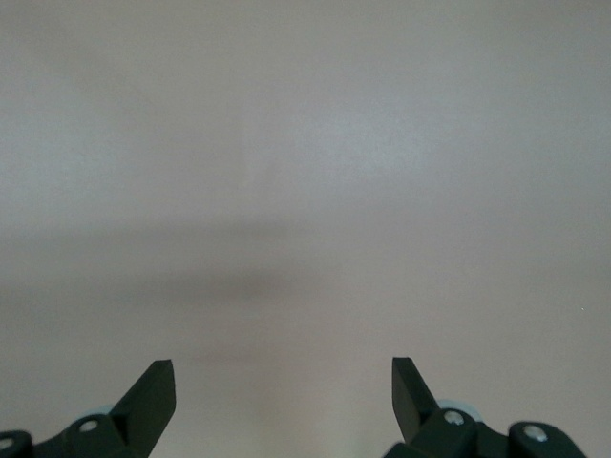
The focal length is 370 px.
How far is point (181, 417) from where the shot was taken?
659 millimetres

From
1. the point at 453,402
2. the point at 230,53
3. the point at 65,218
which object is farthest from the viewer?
the point at 453,402

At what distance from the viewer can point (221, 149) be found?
58.1cm

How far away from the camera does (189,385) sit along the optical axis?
649mm

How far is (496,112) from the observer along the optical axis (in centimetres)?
56.7

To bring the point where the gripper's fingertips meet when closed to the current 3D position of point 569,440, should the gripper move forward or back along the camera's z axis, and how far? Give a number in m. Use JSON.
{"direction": "back", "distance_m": 0.071}

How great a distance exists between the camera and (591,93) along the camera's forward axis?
560mm

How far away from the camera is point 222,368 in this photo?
0.64m

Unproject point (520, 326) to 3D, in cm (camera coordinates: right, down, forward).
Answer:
(36.3, 16.4, 62.5)

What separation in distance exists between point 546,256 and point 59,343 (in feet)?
2.76

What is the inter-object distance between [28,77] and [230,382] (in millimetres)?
590

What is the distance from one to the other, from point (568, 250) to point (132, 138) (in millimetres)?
728

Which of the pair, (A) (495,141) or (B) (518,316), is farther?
(B) (518,316)

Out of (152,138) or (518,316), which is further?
(518,316)

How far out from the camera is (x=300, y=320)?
62.7 centimetres

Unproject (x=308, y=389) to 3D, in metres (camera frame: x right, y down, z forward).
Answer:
(0.002, 0.281, 0.649)

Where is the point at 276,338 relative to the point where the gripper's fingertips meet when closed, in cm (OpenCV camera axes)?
(-4.3, 12.5, 46.9)

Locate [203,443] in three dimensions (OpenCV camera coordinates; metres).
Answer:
(-0.190, 0.388, 0.668)

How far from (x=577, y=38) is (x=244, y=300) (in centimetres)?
65.3

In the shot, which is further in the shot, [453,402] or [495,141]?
[453,402]

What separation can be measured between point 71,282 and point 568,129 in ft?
2.77

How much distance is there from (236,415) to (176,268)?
0.29m

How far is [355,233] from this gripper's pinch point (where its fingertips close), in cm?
45.0

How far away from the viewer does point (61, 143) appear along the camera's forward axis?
22.91 inches

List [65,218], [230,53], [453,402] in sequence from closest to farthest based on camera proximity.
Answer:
[230,53] < [65,218] < [453,402]

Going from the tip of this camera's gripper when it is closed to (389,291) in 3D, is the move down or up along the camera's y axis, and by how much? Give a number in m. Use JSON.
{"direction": "down", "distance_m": 0.042}

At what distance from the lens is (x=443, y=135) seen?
57.4 centimetres
